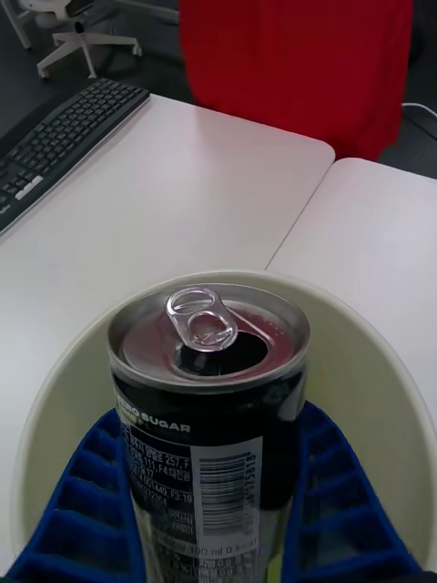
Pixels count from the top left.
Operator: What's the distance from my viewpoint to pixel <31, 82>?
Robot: 2.546 m
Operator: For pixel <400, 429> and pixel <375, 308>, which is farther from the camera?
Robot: Pixel <375, 308>
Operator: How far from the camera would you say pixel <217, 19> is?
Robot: 0.583 m
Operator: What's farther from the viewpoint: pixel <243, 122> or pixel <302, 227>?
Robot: Pixel <243, 122>
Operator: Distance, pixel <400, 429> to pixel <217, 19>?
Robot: 0.663 m
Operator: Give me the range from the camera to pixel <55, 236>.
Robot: 0.574 m
